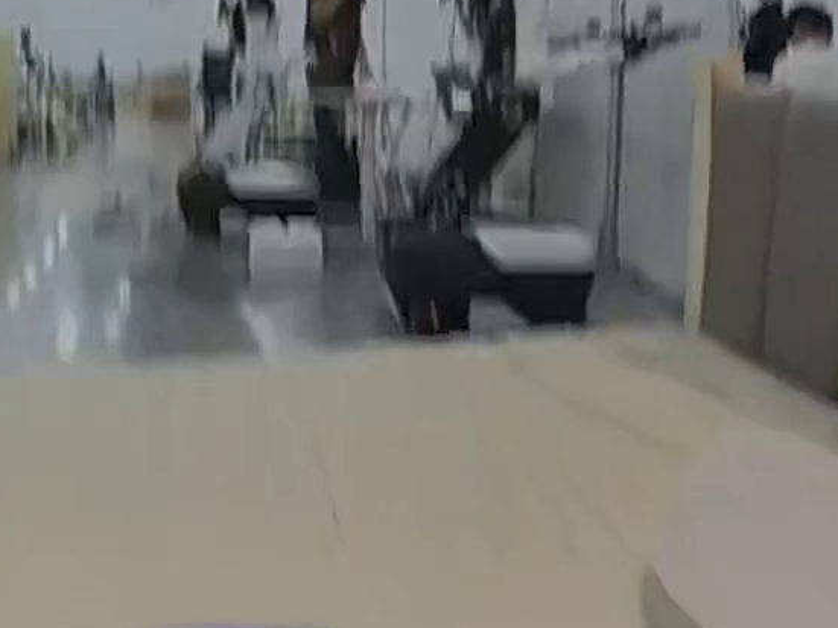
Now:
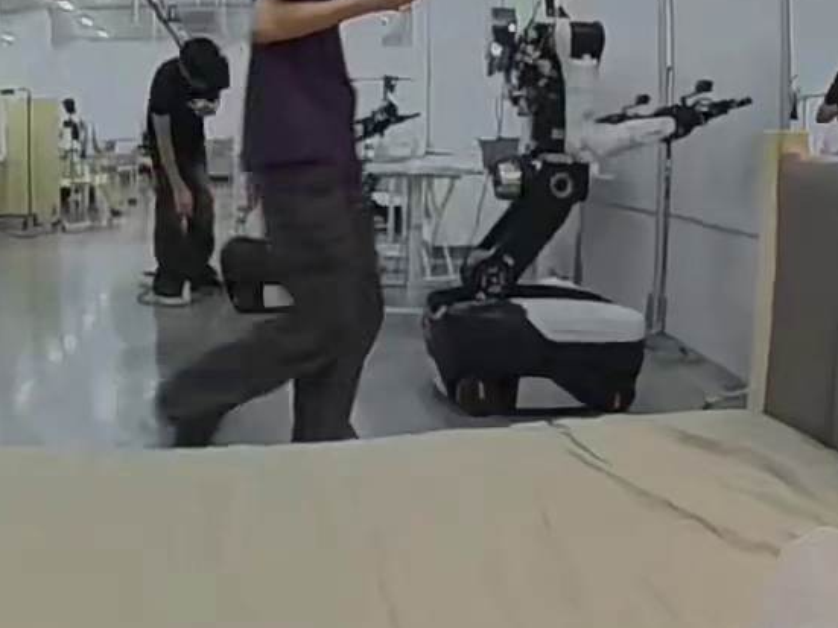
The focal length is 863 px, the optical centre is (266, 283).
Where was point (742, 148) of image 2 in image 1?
[689, 76]
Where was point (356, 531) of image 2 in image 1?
[302, 439]
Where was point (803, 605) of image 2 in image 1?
[717, 505]
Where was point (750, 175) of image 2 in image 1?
[693, 102]
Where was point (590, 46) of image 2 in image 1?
out of view
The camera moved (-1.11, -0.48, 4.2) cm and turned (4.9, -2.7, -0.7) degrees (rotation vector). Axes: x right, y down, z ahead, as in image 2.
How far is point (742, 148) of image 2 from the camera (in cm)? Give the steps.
Same point in image 1: (689, 76)
Lens distortion: too large to triangulate
Depth ≈ 266.3 cm
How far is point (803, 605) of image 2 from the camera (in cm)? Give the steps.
Same point in image 1: (717, 505)
Lens distortion: too large to triangulate
Depth ≈ 46.9 cm
